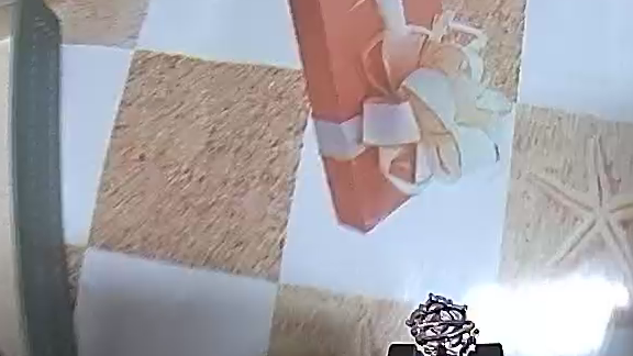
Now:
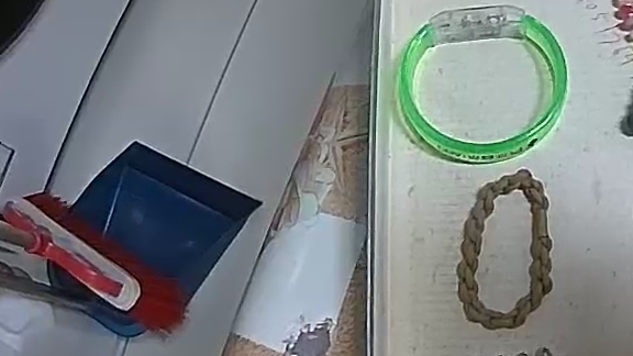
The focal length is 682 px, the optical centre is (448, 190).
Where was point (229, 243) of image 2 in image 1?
out of view
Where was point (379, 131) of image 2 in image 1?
out of view
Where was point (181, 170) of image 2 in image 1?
out of view
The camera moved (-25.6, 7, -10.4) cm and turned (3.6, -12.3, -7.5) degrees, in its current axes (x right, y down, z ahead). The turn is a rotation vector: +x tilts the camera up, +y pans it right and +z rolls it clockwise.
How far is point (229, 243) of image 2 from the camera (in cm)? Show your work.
Match in image 1: out of view, so can't triangulate
Estimated depth ≈ 89.6 cm
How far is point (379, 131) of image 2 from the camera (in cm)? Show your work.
Match in image 1: out of view, so can't triangulate
Estimated depth ≈ 28.7 cm
